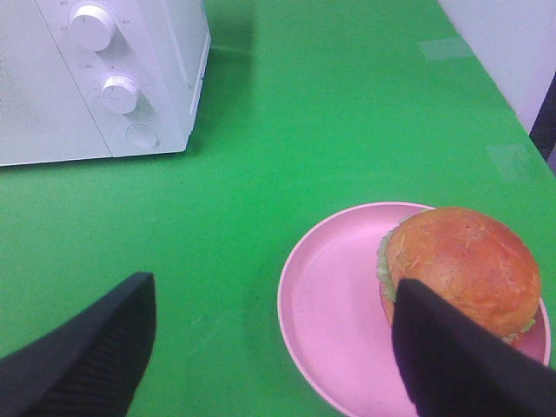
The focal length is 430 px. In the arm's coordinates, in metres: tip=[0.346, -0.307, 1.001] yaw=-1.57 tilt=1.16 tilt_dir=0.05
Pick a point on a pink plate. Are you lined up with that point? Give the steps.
Pink plate: at (339, 304)
Spot straight below the gripper: below the image
Gap right in the image ≈ 0.037 m
Gap up in the image ≈ 0.138 m
Image right, in the arm's axes = (cos(yaw), sin(yaw)) = (cos(-1.57), sin(-1.57)) = (0.001, -1.000)
Image up, in the arm's axes = (-sin(yaw), cos(yaw)) = (1.000, 0.001)
Move = gap right × image right + gap up × image up = 0.037 × (0.001, -1.000) + 0.138 × (1.000, 0.001) = (0.138, -0.037) m
Target = tip + move = (0.346, -0.307) + (0.138, -0.037) = (0.484, -0.344) m
Distance to move = √(0.138² + (-0.037)²) = 0.143 m
Lined up (within 0.02 m)? 0.143 ≥ 0.02, so no
